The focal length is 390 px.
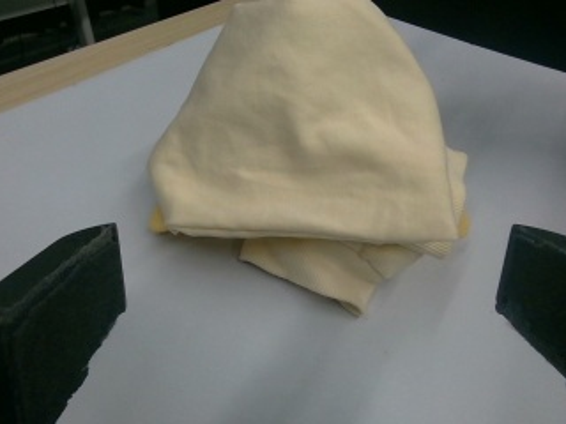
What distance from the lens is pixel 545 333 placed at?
0.073 m

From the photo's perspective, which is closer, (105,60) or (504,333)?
(504,333)

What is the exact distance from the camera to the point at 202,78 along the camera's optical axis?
215mm

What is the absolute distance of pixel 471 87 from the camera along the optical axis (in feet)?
1.348

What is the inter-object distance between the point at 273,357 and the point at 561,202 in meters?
0.257

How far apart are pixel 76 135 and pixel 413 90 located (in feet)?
0.801

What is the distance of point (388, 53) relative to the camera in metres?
0.199

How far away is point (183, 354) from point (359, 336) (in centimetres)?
9.2

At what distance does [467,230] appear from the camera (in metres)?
0.247

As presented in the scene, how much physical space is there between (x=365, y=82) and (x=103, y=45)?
14.60 inches

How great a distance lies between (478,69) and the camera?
1.450ft

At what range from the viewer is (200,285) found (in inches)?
8.48

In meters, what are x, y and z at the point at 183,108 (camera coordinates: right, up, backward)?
(-0.058, 0.060, -0.221)

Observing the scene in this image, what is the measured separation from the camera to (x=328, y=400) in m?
0.181

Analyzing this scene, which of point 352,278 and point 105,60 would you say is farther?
point 105,60

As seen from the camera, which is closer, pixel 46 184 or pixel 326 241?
pixel 326 241

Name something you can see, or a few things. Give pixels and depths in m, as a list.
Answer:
- cloth (317, 149): 0.192 m

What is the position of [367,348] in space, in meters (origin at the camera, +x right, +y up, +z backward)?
(0.044, -0.072, -0.201)
